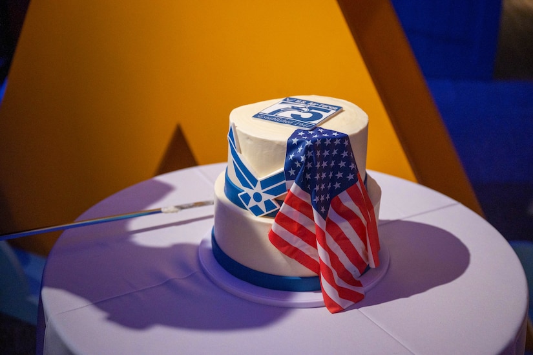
object width the white fondant cake at (266,163)	9 inches.
physical length of the top tier of cake at (276,135)	8 inches.
camera depth of the cake base board at (277,294)	42 inches.
direct distance the cake base board at (277,294)–the air force winged logo on cake at (254,185)	7 inches.
range to the flag draped over cake at (327,215)	41 inches.
